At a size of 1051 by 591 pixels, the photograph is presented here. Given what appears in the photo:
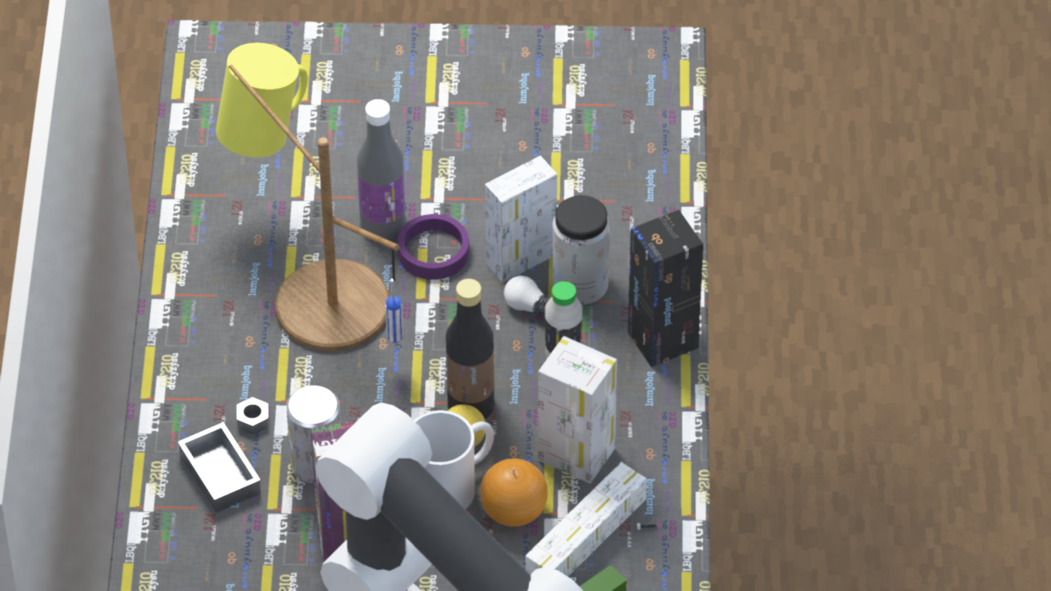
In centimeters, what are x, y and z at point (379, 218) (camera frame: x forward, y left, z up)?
(543.1, 19.0, 10.0)

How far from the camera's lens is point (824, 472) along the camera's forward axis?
6.397 metres

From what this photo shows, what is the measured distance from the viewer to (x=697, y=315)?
17.388 ft

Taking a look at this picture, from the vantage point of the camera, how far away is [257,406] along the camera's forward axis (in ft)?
17.307

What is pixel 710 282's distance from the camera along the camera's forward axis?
21.782ft

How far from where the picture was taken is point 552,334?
17.381 ft

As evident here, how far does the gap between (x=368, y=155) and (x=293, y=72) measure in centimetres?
15.7

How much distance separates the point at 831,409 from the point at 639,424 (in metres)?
1.243

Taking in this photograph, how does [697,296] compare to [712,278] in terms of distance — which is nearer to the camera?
[697,296]

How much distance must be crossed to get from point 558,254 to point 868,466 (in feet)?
3.973

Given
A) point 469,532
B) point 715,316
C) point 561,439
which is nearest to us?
point 469,532

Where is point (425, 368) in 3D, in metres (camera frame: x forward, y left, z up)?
(5.335, 0.128, -0.094)

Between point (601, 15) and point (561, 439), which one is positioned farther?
point (601, 15)

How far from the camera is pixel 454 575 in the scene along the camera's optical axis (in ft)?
15.530

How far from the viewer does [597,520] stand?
512.5 cm

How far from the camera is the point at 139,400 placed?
530.2 cm

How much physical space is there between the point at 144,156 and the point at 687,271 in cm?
180.5
